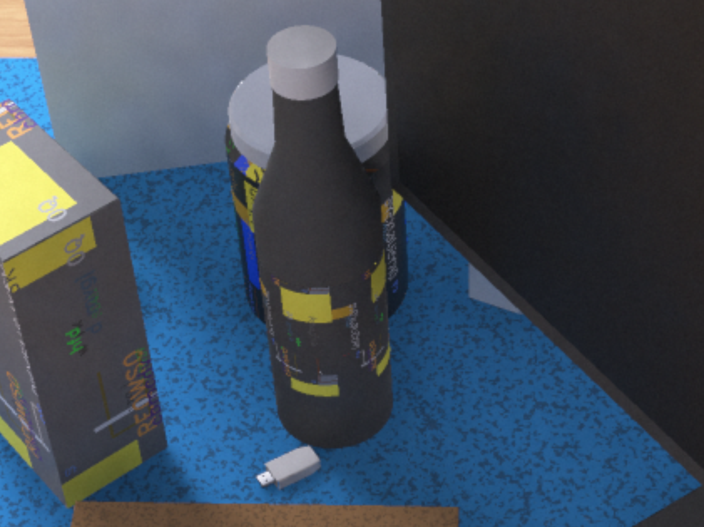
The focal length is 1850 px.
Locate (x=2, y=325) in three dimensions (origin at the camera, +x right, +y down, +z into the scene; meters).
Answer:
(-0.160, 0.028, 0.844)

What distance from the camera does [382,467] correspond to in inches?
36.31

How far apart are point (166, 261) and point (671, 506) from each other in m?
0.320

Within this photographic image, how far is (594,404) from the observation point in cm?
94.5

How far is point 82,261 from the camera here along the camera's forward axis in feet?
2.708

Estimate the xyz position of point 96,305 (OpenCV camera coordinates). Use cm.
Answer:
(-11.7, 1.9, 84.6)

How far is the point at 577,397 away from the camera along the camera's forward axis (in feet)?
3.111

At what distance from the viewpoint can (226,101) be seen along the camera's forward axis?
1.064 m

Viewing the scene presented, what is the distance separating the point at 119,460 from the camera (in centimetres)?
91.9

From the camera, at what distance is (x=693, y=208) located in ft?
2.262

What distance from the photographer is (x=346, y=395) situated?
0.906m

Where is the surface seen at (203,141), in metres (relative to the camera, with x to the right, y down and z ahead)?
(-0.087, -0.071, 1.082)

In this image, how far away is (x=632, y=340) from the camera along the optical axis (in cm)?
77.2
